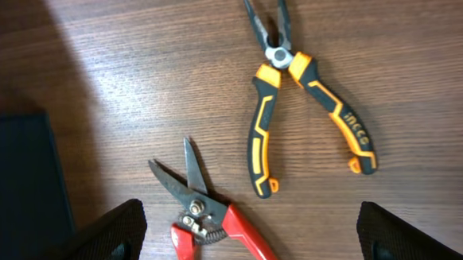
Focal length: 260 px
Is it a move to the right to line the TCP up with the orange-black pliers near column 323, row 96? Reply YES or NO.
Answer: YES
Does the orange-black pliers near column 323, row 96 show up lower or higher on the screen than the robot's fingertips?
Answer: The orange-black pliers near column 323, row 96 is higher in the image.
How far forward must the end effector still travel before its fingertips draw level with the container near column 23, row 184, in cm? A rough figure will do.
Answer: 10 centimetres forward.
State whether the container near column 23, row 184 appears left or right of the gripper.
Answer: Should be left.
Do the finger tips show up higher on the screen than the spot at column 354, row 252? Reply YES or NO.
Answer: YES.
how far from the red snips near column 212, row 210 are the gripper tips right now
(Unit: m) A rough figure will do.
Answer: approx 0.13 metres
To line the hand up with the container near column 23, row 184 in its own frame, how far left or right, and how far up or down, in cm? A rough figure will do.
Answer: Move 19 centimetres left and 7 centimetres down.
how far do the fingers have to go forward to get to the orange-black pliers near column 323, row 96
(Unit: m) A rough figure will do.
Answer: Looks like 0.10 metres.
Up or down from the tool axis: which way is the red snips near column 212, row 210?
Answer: The gripper should go down.
